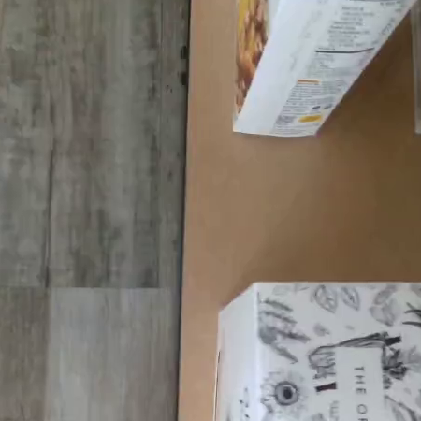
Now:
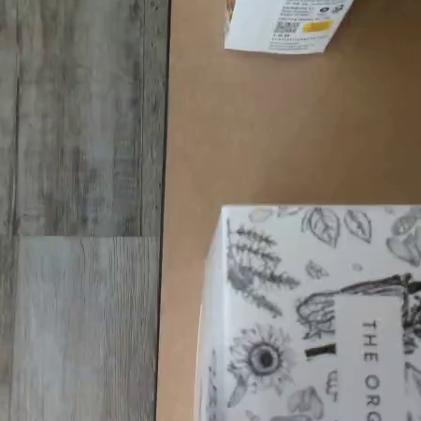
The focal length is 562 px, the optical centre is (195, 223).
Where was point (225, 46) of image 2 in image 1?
[234, 130]
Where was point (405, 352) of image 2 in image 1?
[384, 387]
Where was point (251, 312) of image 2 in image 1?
[275, 359]
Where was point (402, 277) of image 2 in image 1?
[381, 334]
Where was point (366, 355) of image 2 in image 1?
[357, 390]
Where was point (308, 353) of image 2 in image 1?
[317, 389]
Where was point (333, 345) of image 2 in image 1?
[334, 383]
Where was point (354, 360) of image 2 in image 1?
[349, 394]
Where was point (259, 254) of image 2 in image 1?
[281, 318]
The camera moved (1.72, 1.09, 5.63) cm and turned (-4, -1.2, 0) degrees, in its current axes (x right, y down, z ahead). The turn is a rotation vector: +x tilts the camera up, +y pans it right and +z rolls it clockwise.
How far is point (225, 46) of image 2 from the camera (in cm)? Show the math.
Match in image 1: (234, 130)
Lens distortion: small
Corrected for the turn = (234, 130) rotated by (4, 1.2, 0) degrees = (246, 89)
Parallax in y = 89 - 46 = 43 px
Pixels from centre = 89 - 223 = -134 px
Depth = (focal length * move down - pixels from centre * move ahead) / parallax = (562 * 1.09 - (-134) * 5.63) / 43 = (612.58 - (-754.42)) / 43 = 1367 / 43 = 31.8 cm
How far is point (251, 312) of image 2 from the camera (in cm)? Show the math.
Match in image 1: (275, 359)
Lens distortion: small
Corrected for the turn = (275, 359) rotated by (4, 1.2, 0) degrees = (286, 318)
Parallax in x = 286 - 251 = 35 px
Pixels from centre = 286 - 195 = 91 px
Depth = (focal length * move right - pixels from centre * move ahead) / parallax = (562 * 1.72 - 91 * 5.63) / 35 = (966.64 - 512.33) / 35 = 454.31 / 35 = 13.0 cm
